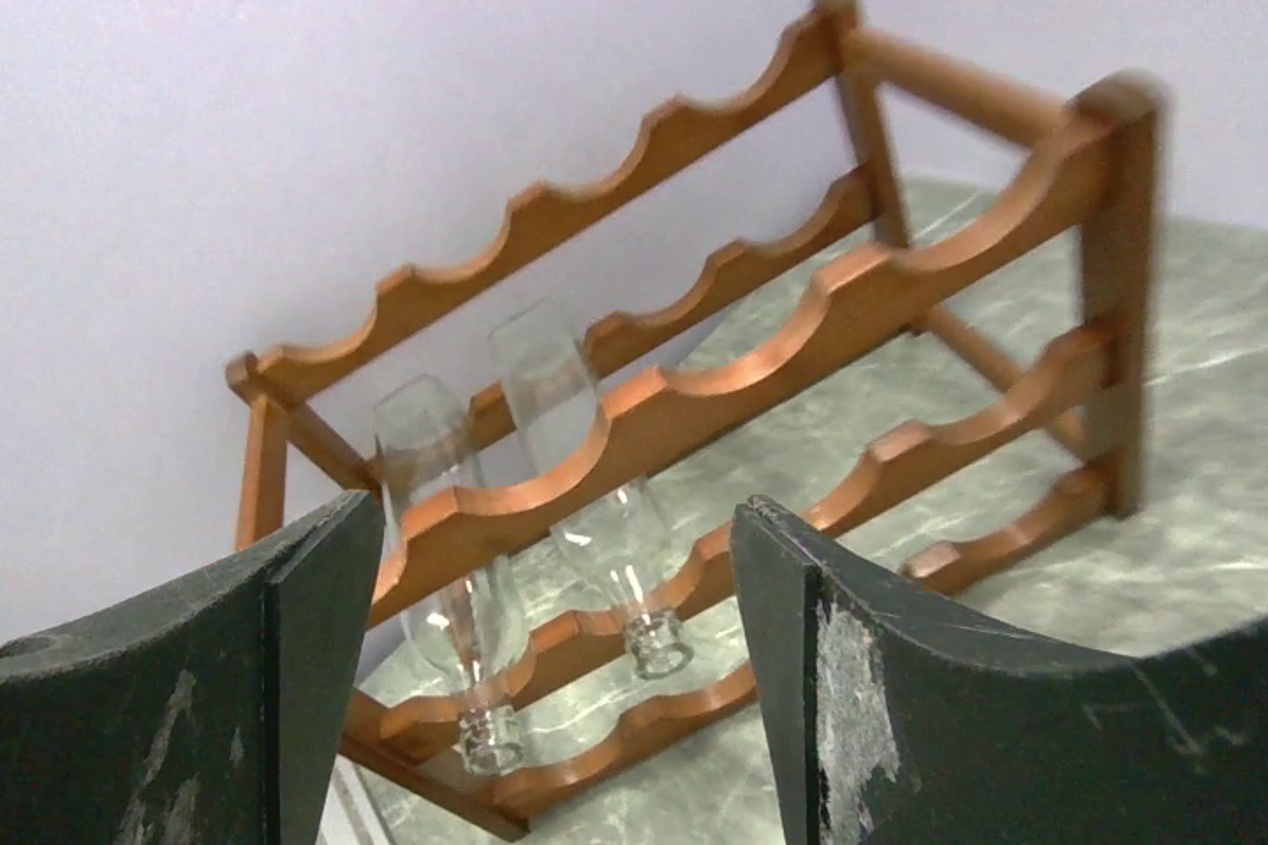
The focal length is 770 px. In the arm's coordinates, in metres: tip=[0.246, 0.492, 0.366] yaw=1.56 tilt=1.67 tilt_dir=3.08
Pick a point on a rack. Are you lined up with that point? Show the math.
Rack: pixel (879, 291)
Going straight down, the gripper lands: below the image
Offset right in the image ≈ 0.086 m
Offset up in the image ≈ 0.153 m
Image right, in the arm's axes = (cos(yaw), sin(yaw)) = (cos(1.56), sin(1.56)) = (0.011, 1.000)
Image up, in the arm's axes = (-sin(yaw), cos(yaw)) = (-1.000, 0.011)
Move = offset right × image right + offset up × image up = 0.086 × (0.011, 1.000) + 0.153 × (-1.000, 0.011) = (-0.152, 0.088) m
New position = tip + move = (0.246, 0.492) + (-0.152, 0.088) = (0.094, 0.580) m
Length of the move = √((-0.152)² + 0.088²) = 0.176 m
Lined up (within 0.02 m)? 0.176 ≥ 0.02, so no
